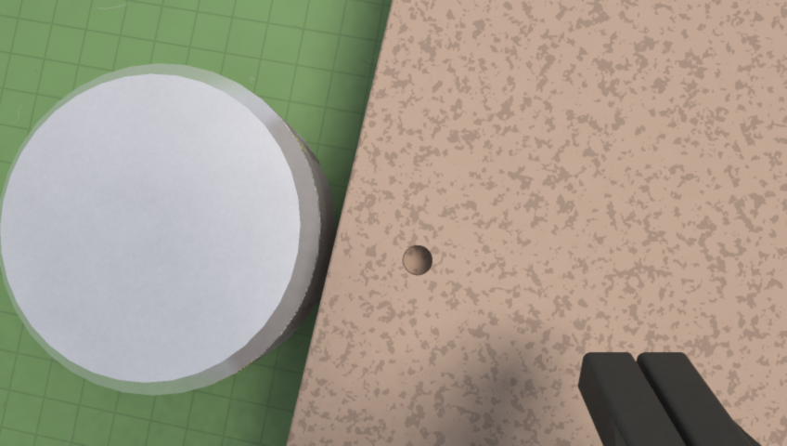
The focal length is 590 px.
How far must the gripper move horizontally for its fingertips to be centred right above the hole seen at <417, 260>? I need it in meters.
0.040 m
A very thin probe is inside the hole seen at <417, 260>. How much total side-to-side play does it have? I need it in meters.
0.007 m
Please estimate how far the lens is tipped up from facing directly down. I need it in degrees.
5°
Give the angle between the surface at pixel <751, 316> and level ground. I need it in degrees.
0°
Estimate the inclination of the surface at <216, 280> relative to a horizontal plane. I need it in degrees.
0°
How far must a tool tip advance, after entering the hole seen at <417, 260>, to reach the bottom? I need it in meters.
0.007 m
